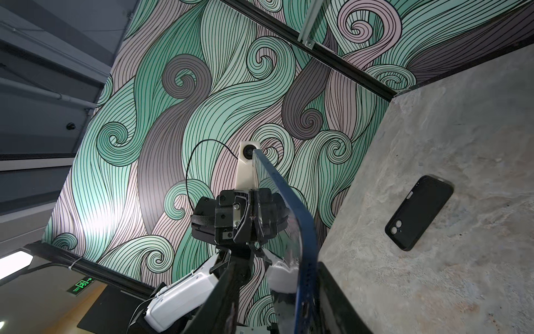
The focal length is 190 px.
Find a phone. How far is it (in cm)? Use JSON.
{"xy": [429, 195], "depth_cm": 39.0}
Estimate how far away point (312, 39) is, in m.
0.668
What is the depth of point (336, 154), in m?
0.743
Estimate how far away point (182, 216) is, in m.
0.713
